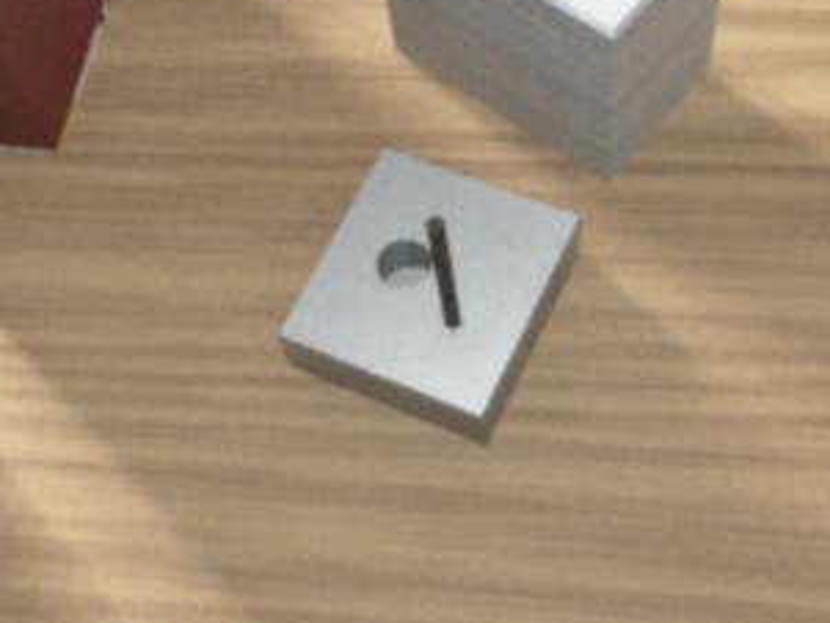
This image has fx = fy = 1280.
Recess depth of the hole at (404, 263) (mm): 15
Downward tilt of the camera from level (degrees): 62
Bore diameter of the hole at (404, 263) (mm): 14
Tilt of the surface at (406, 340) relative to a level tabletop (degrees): 0
